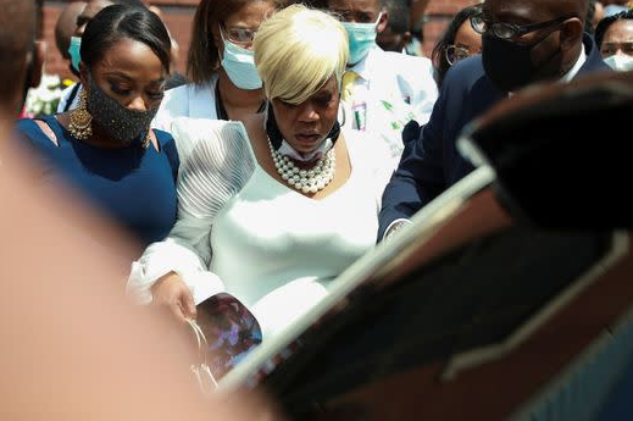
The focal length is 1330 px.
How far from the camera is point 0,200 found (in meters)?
0.87

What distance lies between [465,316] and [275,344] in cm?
39

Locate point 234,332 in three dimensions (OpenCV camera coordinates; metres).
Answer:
(-0.22, 0.33, 3.59)

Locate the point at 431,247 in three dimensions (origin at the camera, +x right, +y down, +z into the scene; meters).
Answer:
(0.15, 0.05, 1.75)

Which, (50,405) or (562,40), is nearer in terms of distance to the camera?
(50,405)

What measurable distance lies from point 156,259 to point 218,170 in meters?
0.40

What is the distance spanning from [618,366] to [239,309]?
7.80 ft

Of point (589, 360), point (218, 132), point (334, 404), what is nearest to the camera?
point (589, 360)

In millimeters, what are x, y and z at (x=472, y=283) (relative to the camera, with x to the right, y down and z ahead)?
(186, 87, 1594)

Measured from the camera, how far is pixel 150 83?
179 inches

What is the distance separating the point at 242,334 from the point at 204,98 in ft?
6.53

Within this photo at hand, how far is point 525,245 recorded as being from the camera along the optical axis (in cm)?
151

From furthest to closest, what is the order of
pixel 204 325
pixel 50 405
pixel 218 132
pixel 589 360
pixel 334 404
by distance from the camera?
pixel 218 132
pixel 204 325
pixel 334 404
pixel 589 360
pixel 50 405

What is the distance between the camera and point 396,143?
5.34 metres

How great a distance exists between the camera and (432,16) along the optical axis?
459 inches

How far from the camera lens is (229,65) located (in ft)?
17.2

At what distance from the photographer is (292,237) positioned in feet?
13.5

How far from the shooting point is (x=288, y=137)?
4314mm

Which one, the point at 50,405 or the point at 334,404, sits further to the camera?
the point at 334,404

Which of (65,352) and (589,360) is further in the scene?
(589,360)

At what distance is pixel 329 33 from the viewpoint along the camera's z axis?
14.1ft

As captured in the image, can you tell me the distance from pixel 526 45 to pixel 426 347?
291cm

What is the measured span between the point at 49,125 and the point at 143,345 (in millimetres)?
3667
